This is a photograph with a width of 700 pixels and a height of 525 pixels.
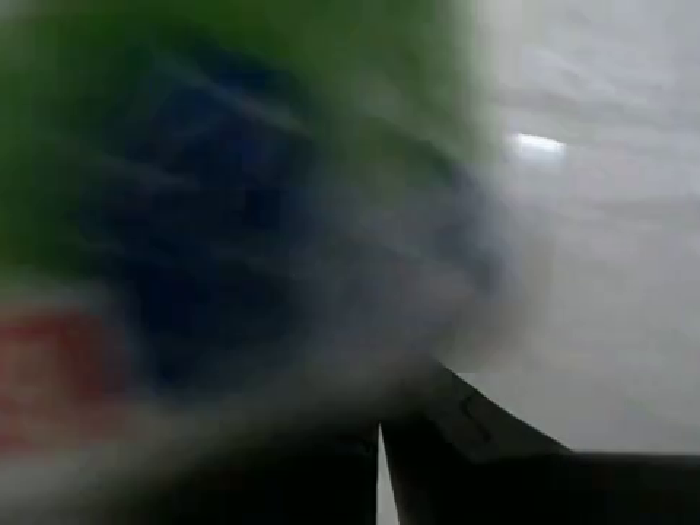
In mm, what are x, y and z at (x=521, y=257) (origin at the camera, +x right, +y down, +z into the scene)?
(41, -1, 114)

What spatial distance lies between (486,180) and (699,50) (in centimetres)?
5.2

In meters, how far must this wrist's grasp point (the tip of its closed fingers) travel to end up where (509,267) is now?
0.04

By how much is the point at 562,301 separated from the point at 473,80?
56mm

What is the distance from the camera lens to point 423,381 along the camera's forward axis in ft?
0.26

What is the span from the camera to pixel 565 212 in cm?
11.0

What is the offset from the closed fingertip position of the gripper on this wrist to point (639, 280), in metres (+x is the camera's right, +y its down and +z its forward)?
(0.063, -0.015, 0.006)

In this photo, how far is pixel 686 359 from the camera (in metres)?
0.12

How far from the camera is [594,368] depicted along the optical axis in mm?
120

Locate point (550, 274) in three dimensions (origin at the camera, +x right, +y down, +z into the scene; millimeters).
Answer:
(48, 3, 114)

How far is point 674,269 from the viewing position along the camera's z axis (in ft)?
0.38

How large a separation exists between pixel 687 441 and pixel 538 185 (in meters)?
0.08

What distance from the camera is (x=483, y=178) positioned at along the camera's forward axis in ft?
0.37

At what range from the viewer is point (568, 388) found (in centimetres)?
12.1

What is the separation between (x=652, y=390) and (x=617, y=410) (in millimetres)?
10

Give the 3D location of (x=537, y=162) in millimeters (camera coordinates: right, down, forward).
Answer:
(42, -22, 107)

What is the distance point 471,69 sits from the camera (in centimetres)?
10.4

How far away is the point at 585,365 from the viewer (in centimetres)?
12.0

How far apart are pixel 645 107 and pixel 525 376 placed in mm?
68

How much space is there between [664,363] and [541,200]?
5.5cm

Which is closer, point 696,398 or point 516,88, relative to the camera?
point 516,88
